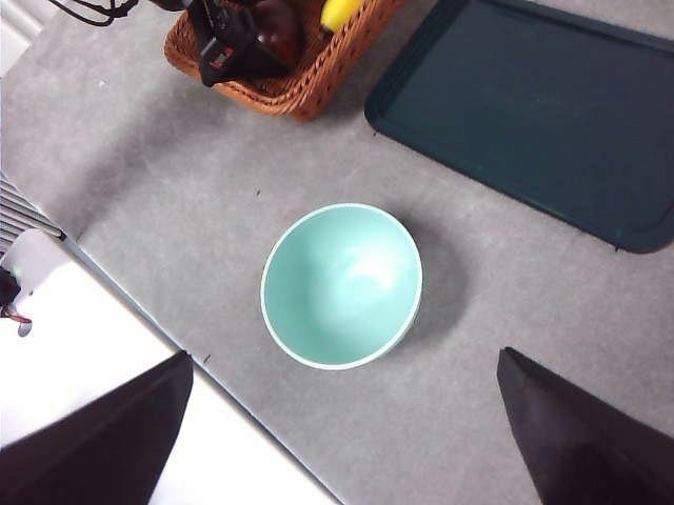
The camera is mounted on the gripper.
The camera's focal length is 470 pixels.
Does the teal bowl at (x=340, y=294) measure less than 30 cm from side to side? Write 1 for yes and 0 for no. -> 1
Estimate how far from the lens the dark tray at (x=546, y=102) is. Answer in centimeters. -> 37.7 cm
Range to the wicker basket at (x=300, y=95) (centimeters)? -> 39.2 cm
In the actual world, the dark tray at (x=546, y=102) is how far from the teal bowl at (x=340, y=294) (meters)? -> 0.223 m
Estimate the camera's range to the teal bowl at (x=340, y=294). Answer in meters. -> 0.384 m
